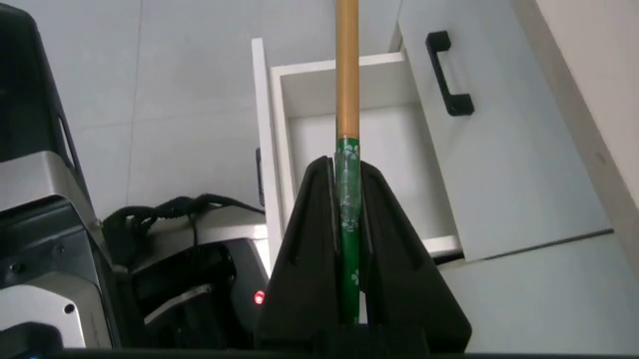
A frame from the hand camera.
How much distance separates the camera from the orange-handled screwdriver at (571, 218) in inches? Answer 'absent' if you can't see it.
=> absent
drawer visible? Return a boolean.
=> true
